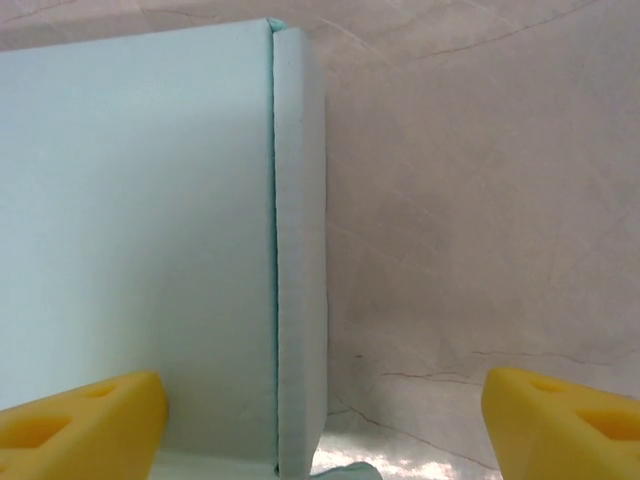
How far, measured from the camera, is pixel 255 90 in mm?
82

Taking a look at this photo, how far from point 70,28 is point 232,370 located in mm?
139

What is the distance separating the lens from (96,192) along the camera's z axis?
0.092m

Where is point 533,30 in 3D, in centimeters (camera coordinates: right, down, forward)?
(6.2, -6.0, 11.1)

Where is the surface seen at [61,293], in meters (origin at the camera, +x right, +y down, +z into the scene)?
(-0.062, 0.013, 0.095)

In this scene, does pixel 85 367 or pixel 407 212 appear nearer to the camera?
pixel 85 367

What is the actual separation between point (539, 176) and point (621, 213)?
0.078 feet

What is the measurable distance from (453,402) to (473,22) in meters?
0.113

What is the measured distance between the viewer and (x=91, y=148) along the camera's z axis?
0.091 meters

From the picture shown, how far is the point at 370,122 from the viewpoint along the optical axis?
121mm

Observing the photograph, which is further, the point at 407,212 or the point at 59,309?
the point at 407,212

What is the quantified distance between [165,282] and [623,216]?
0.401ft

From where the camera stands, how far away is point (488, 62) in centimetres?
11.4

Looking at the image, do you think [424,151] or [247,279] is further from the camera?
[424,151]

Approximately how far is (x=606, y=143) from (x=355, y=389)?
0.102 meters

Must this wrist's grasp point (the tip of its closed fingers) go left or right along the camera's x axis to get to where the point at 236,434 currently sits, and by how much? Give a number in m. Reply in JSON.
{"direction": "left", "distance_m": 0.019}

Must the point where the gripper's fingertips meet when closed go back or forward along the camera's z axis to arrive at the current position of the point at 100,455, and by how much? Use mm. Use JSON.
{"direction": "back", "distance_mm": 24}

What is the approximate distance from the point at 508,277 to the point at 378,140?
2.21 inches

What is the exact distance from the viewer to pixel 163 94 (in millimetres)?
86

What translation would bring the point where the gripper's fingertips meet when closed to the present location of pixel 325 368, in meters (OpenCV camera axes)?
(0.002, 0.004, 0.028)

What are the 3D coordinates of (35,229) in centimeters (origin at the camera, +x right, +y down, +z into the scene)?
(-6.9, -0.3, 9.6)

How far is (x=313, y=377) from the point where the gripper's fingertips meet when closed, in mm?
4

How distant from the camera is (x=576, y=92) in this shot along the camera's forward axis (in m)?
0.110

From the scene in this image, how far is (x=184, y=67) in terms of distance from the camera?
0.085m

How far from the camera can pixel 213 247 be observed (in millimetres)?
86
